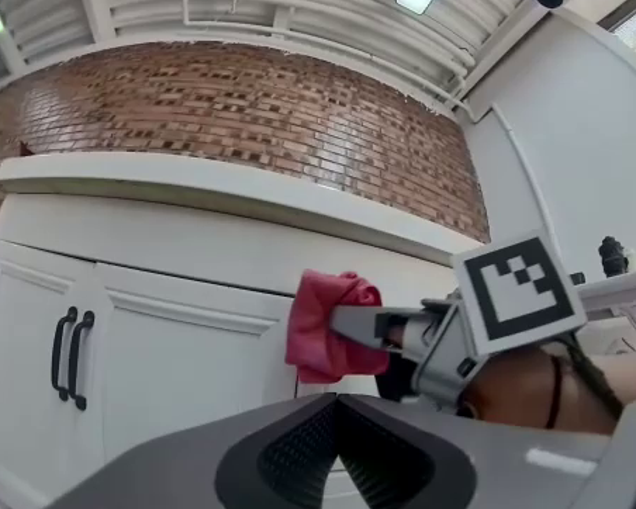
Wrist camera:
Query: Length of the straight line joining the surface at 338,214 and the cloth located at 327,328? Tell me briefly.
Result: Roughly 5.6 inches in a straight line.
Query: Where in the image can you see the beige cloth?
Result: I can't see the beige cloth here.
